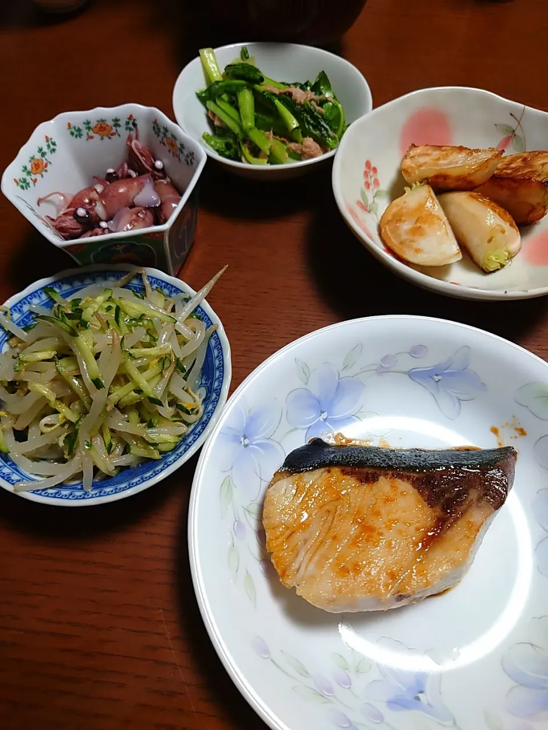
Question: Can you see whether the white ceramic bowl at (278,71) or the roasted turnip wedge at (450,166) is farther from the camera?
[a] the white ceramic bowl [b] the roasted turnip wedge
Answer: [a]

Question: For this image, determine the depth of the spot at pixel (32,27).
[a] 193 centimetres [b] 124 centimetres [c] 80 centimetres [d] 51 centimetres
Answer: [d]

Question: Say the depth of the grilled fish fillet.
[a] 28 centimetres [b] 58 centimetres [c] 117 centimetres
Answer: [a]

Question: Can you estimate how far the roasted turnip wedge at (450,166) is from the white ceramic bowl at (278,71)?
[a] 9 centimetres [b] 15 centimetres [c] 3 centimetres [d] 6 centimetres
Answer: [b]

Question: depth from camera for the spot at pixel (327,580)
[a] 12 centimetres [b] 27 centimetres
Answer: [b]

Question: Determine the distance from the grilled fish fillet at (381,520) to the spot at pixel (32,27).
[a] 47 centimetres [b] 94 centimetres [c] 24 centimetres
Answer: [a]

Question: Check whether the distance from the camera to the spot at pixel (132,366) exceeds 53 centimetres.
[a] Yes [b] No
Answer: [b]

